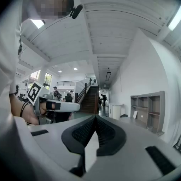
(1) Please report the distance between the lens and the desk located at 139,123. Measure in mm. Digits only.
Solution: 713
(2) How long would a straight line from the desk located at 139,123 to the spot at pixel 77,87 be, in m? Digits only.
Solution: 3.966
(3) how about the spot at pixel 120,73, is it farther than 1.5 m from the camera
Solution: Yes
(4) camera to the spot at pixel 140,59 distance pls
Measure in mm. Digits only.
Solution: 830
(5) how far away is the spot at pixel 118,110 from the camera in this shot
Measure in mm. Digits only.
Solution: 1704
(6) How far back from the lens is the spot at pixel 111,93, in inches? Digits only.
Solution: 176.3
